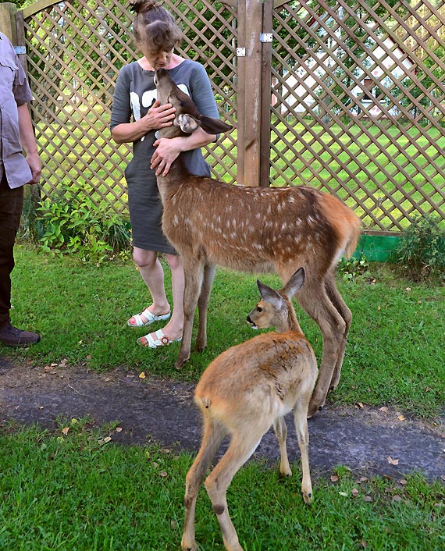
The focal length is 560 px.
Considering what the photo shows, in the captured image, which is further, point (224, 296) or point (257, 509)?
point (224, 296)

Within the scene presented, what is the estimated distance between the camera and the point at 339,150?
234 inches

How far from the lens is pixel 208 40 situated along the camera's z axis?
20.1 feet

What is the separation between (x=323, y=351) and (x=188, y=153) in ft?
5.63

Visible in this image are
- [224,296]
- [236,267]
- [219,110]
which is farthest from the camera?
[219,110]

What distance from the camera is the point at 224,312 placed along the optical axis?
495 cm

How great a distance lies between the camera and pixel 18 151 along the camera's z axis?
159 inches

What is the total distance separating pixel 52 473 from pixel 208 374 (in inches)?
40.4

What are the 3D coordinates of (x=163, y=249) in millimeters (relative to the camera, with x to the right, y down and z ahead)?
(-447, -198, 4254)

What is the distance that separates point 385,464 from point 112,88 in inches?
210

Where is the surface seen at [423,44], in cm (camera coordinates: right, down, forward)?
(194, -224, 542)

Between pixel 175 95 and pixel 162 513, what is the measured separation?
2.61m

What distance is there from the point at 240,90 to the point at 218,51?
47 centimetres

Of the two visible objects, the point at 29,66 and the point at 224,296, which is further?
the point at 29,66

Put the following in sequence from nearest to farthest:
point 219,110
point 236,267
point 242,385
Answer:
1. point 242,385
2. point 236,267
3. point 219,110

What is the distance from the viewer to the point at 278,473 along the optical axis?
9.44 ft

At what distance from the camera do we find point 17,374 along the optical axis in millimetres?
3984

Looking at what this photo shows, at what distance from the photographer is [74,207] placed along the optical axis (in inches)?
263

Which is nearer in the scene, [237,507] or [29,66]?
[237,507]

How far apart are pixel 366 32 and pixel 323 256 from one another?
3.22 meters

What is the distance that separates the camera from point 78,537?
243 cm

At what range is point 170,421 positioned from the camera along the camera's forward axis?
3412mm

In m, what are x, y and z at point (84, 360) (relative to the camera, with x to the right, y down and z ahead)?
(-1.03, 0.64, 4.18)
